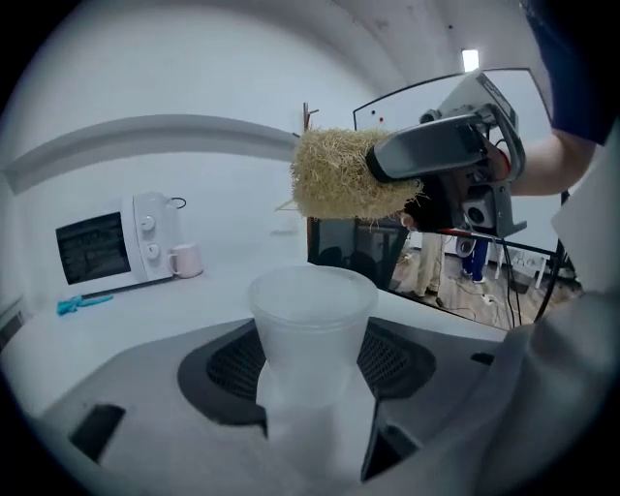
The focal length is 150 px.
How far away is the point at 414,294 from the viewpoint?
4.431 feet

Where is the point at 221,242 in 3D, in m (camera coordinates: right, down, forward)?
(-0.543, -0.022, 0.819)

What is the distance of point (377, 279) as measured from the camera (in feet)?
1.79

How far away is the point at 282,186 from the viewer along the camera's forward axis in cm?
103.0

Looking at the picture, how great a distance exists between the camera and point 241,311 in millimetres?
236

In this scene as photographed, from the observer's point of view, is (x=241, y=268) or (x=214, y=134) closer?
(x=241, y=268)

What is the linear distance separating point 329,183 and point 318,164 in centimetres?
1.3

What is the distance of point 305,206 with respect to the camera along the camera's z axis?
89 millimetres

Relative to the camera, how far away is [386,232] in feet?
1.76

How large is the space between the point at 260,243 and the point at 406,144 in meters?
1.01

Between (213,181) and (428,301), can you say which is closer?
(213,181)

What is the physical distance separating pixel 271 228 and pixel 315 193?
99.4cm

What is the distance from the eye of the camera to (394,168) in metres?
0.07

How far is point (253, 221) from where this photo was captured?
93.5 centimetres

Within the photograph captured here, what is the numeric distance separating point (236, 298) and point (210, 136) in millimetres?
981

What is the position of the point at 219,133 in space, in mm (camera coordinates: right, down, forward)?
(-558, -701, 681)

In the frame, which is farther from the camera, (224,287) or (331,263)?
(331,263)
